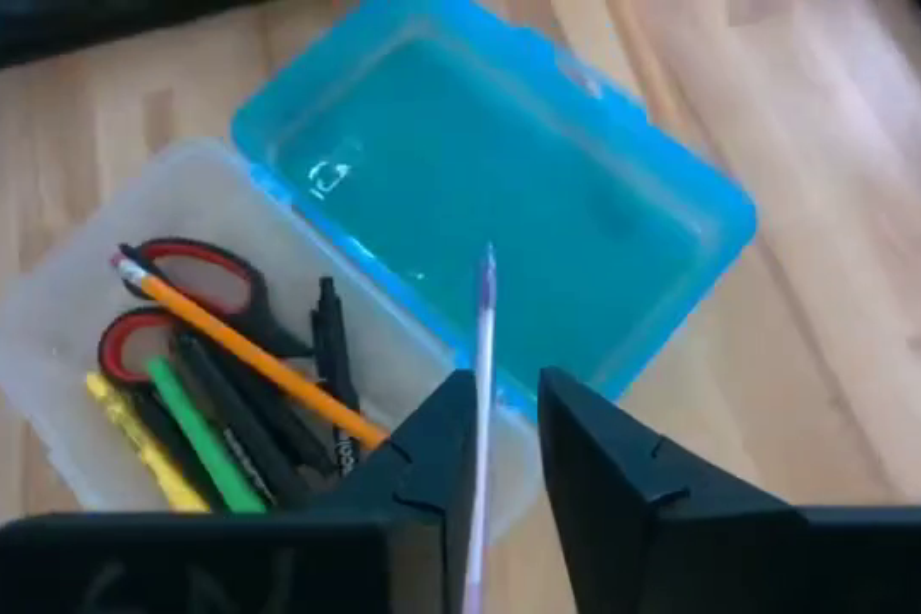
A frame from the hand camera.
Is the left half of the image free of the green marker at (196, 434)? no
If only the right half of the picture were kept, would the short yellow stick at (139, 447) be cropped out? yes
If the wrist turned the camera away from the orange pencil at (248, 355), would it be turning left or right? right
